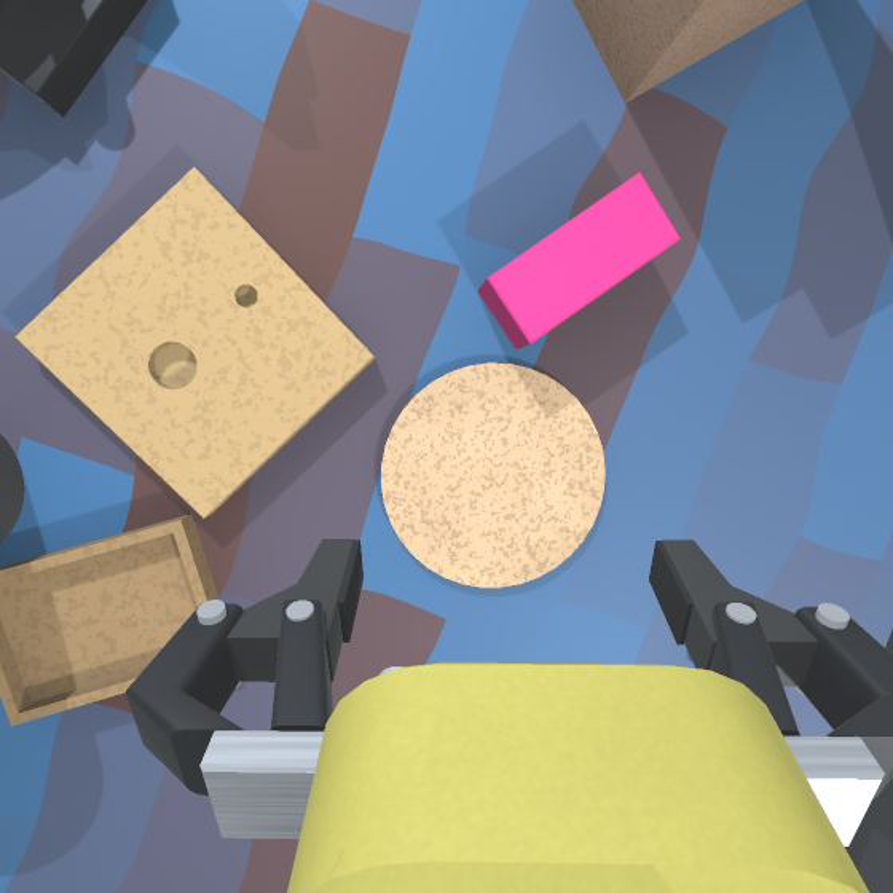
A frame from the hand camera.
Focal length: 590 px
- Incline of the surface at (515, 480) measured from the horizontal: 0 degrees
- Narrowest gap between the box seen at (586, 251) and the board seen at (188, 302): 5.0cm
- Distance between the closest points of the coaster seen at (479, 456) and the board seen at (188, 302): 2.2cm
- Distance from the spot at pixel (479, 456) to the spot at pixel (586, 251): 8.9cm
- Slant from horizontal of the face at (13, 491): 85 degrees
